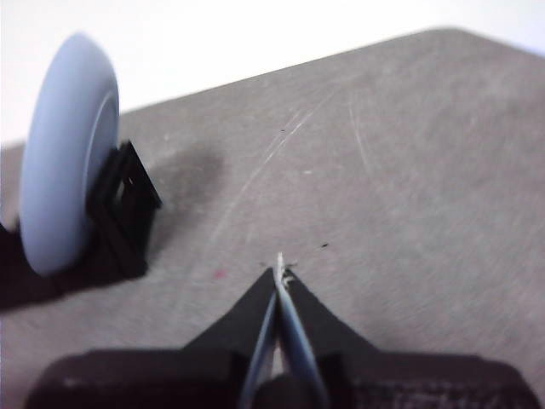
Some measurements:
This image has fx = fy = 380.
> Need to know if the spot at pixel (20, 291) is further from the camera than the blue plate located at (64, 152). Write 1 for yes and 0 for no.
1
> Check the photo: how much farther is the spot at pixel (375, 23) than the spot at pixel (23, 314) in centimeters? Use a full sentence.
The extra depth of the spot at pixel (375, 23) over the spot at pixel (23, 314) is 40.2 centimeters.
> Between the blue plate located at (64, 152) and the spot at pixel (402, 337), how far is it in centimeters? Use a full sentence.
The vector from the spot at pixel (402, 337) to the blue plate located at (64, 152) has a length of 24.0 centimeters.
> Distance of the spot at pixel (209, 258) from the lens in centimeters? Use a full sentence.
The spot at pixel (209, 258) lies at roughly 33.1 centimeters from the camera.
> I want the one farther from the camera, the spot at pixel (396, 194) or the spot at pixel (49, 158). Use a full sentence.
When the spot at pixel (396, 194) and the spot at pixel (49, 158) are compared by camera distance, the farther is the spot at pixel (396, 194).
> What's the length of the vector from the spot at pixel (209, 258) to the spot at pixel (23, 314) in centimeters? Use a full sentence.
The distance of the spot at pixel (209, 258) from the spot at pixel (23, 314) is about 16.4 centimeters.
> Tell me how far into the scene the spot at pixel (402, 337) sits, measured from the camera. In centimeters, please. Use a full sentence.
The picture puts the spot at pixel (402, 337) at a depth of 22.9 centimeters.
